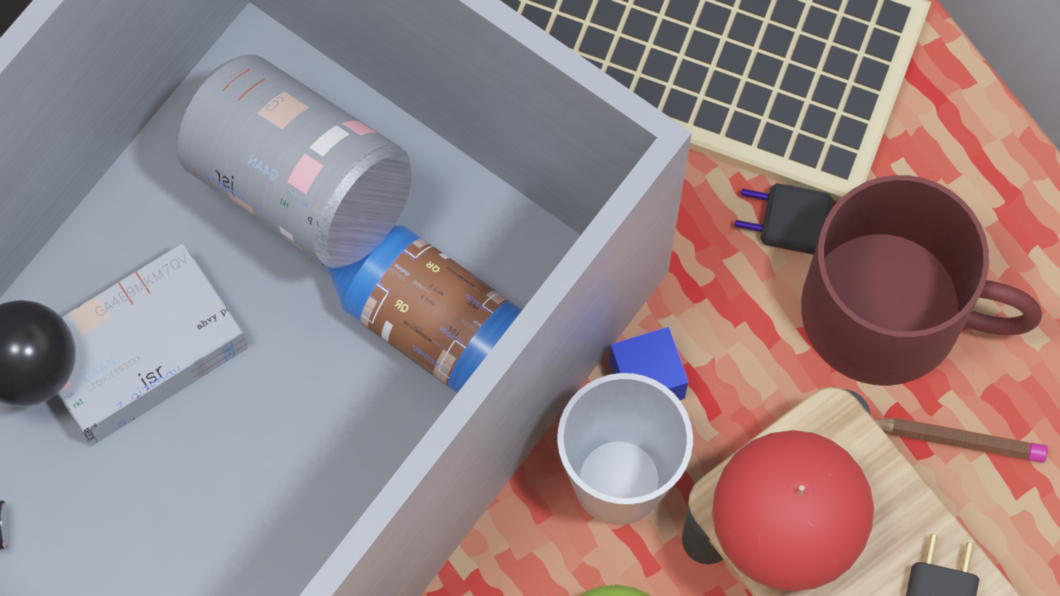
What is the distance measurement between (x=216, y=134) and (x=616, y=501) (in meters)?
0.287

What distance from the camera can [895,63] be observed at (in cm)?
161.6

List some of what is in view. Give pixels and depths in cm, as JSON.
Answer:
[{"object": "mug", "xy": [902, 281], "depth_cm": 158.8}, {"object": "can", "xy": [293, 160], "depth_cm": 148.2}]

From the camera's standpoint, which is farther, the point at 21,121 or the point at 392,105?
the point at 392,105

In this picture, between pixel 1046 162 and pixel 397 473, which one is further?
pixel 1046 162

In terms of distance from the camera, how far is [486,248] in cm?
159.3

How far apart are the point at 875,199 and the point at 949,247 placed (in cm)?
5.8

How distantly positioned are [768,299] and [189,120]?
1.105 feet

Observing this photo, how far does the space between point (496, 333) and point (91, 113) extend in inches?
9.74

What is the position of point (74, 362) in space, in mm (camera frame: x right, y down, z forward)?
(-242, 34, 1513)

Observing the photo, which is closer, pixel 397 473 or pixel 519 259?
pixel 397 473

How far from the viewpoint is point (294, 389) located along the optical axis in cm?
156.8

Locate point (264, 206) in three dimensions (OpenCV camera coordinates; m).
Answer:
(-0.139, -0.048, 1.497)

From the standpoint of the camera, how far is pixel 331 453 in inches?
61.29

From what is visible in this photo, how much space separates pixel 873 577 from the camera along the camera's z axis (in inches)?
58.14

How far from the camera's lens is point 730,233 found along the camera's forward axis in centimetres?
160.0

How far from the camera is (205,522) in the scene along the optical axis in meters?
1.545

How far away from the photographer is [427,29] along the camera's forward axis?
57.93 inches
